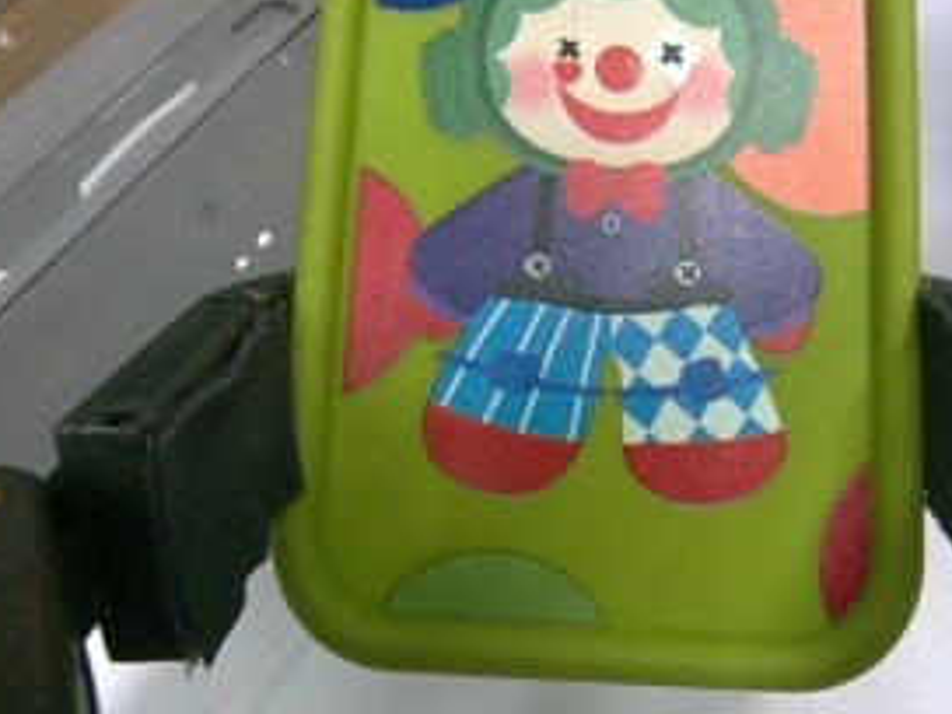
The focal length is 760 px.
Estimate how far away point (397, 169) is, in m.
0.087
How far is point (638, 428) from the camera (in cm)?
8.3
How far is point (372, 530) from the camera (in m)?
0.083
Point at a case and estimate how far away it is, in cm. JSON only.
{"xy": [603, 330], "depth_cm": 8.4}
